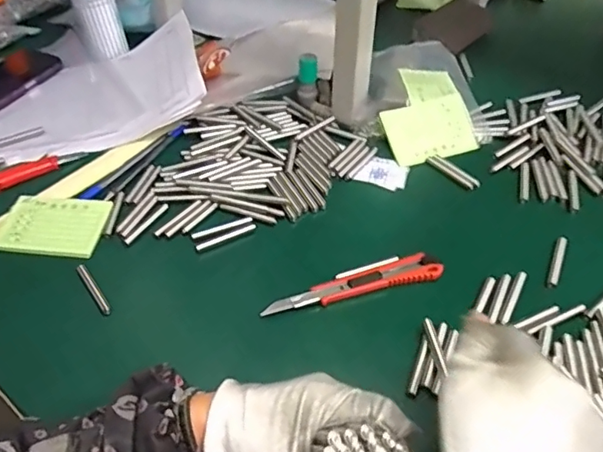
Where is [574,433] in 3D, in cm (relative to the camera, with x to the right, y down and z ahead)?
(12.5, 9.5, 24.5)

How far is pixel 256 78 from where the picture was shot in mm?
683

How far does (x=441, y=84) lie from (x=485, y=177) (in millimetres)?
136

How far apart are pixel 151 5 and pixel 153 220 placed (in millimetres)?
375

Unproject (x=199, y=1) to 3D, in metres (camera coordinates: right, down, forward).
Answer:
(-0.157, -0.344, 0.791)

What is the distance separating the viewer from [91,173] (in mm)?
551

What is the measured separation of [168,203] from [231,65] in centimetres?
28.7

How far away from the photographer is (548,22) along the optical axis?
85.6cm

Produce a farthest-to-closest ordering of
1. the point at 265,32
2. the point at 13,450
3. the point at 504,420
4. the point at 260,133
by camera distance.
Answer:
the point at 265,32
the point at 260,133
the point at 13,450
the point at 504,420

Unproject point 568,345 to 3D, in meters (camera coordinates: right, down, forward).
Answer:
(0.198, 0.089, 0.399)

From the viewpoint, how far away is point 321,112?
0.608m

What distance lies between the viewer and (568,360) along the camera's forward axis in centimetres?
38.9

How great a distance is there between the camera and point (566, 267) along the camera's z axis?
17.98 inches

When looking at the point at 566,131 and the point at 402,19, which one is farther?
the point at 402,19

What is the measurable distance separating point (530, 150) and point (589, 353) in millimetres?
253

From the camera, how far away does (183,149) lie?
1.859 ft

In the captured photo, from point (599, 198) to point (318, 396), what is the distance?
15.00 inches

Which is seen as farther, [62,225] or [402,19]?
[402,19]

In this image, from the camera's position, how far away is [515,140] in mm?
584

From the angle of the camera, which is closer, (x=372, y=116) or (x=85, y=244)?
(x=85, y=244)

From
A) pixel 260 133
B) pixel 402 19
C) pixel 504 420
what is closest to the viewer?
pixel 504 420

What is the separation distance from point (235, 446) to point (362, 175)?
323 mm

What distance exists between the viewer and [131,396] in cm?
30.8
